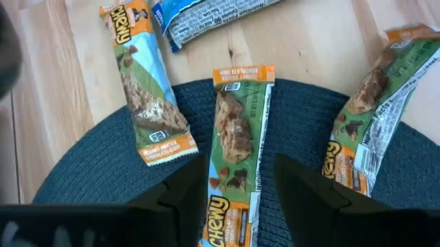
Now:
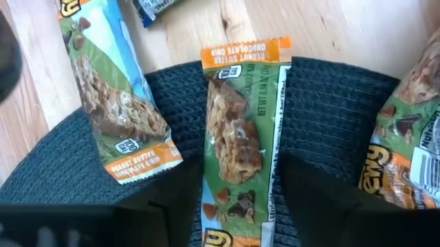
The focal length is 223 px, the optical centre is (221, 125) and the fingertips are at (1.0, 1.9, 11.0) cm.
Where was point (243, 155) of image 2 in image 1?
[239, 143]
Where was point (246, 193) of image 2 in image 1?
[240, 170]
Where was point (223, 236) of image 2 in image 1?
[222, 201]
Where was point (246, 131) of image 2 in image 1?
[242, 127]
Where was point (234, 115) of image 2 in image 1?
[234, 116]
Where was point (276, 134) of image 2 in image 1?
[263, 130]
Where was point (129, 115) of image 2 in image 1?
[161, 114]
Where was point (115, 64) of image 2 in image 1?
[153, 78]
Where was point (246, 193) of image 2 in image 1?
[240, 171]
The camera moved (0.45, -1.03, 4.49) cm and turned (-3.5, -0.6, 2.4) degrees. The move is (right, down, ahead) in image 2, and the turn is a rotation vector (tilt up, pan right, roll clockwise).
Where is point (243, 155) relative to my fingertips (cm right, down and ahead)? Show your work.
In image 1: (239, 143)
Lens distortion: small
With the camera's turn undone = (239, 143) rotated by (3.5, 0.6, -2.4) degrees = (242, 129)
Parallax in y = 129 - 155 = -26 px
Pixels from centre = 129 - 125 = 4 px
Depth = (focal length · move down - pixels from centre · move ahead) / parallax = (223 · (-1.03) - 4 · 4.49) / (-26) = (-229.69 - 17.96) / (-26) = -247.65 / (-26) = 9.5 cm
Right of the camera = (x - centre x) · depth / focal length = (243 - 221) · 9.5 / 223 = 0.9 cm
Down from the camera = (y - centre y) · depth / focal length = (155 - 125) · 9.5 / 223 = 1.3 cm
Offset = (right, down, depth) - fingertips = (0.9, 1.3, 9.5) - (1.0, 1.9, 11.0) = (-0.1, -0.6, -1.5) cm
Between the fingers? maybe
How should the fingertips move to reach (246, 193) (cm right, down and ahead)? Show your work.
In image 1: (240, 170)
Lens distortion: small
With the camera's turn undone = (240, 170) rotated by (3.5, 0.6, -2.4) degrees = (244, 155)
Parallax in y = 155 - 193 = -38 px
Pixels from centre = 155 - 125 = 30 px
Depth = (focal length · move down - pixels from centre · move ahead) / parallax = (223 · (-1.03) - 30 · 4.49) / (-38) = (-229.69 - 134.7) / (-38) = -364.39 / (-38) = 9.6 cm
Right of the camera = (x - centre x) · depth / focal length = (246 - 221) · 9.6 / 223 = 1.1 cm
Down from the camera = (y - centre y) · depth / focal length = (193 - 125) · 9.6 / 223 = 2.9 cm
Offset = (right, down, depth) - fingertips = (1.1, 2.9, 9.6) - (1.0, 1.9, 11.0) = (0.1, 1.0, -1.4) cm
Between the fingers? yes
